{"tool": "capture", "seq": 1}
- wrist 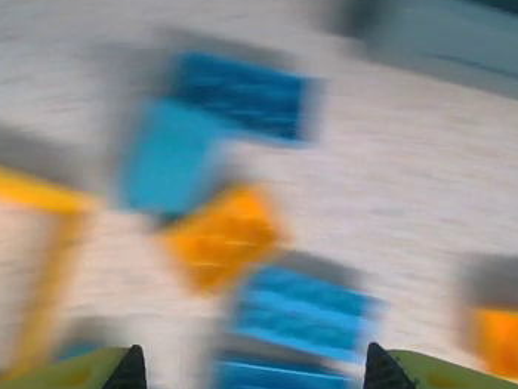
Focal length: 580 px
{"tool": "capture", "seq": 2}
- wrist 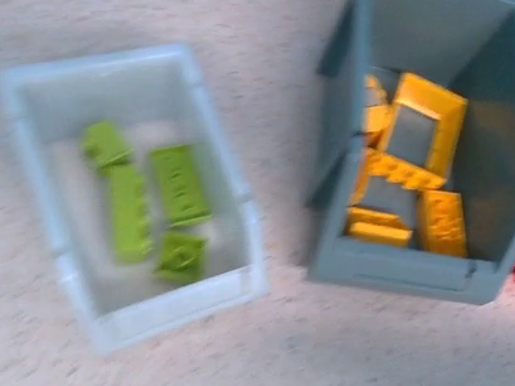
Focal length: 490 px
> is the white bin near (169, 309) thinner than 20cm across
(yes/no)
Yes.
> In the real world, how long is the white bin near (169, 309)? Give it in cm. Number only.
18.5
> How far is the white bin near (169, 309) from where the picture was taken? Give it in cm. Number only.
31.7
